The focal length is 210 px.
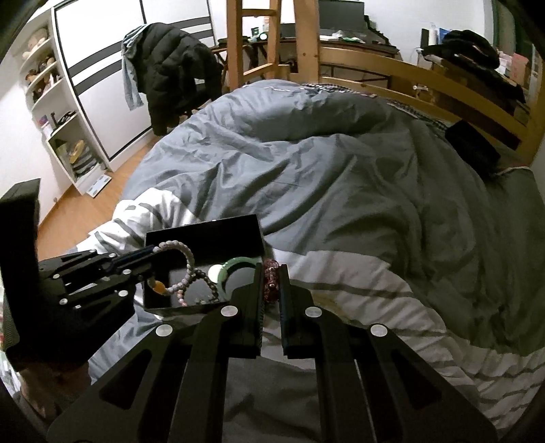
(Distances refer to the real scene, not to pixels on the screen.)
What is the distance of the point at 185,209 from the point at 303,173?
0.216 m

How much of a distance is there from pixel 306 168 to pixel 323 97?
190 millimetres

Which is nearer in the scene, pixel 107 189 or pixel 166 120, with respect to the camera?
pixel 166 120

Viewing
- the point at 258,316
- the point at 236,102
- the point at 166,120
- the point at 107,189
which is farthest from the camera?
the point at 107,189

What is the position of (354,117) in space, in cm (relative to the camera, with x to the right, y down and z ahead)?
(18.7, -23.5, 41.5)

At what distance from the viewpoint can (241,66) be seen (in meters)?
0.592

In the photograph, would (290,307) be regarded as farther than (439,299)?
No

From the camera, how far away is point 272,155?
0.450 meters

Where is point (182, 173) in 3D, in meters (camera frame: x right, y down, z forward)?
(-0.180, -0.095, 0.388)

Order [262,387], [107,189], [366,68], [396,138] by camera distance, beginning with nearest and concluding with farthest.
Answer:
[262,387], [396,138], [366,68], [107,189]

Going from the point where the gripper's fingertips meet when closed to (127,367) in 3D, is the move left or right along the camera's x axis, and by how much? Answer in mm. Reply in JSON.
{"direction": "left", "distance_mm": 49}

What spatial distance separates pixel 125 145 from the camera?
1624 millimetres

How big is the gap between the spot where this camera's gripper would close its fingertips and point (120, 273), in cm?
12.7

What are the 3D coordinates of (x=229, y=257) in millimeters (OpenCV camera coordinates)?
(-67, 59, 326)

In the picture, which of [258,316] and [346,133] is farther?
[346,133]

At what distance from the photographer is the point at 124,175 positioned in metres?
1.515

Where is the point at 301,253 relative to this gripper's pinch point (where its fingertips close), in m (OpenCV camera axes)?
(0.041, 0.011, 0.173)

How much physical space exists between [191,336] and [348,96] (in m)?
0.522

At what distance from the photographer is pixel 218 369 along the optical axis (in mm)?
51

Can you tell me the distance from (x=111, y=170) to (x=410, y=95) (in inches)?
110.33

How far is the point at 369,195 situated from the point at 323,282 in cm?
16.8

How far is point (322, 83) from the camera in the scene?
746mm

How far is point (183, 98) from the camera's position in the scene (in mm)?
1178

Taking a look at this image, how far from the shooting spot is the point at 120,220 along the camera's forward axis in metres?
0.276

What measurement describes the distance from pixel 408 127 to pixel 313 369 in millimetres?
515

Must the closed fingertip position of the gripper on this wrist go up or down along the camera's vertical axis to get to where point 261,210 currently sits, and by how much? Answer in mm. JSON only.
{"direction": "up", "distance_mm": 54}

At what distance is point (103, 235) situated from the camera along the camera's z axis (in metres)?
0.256
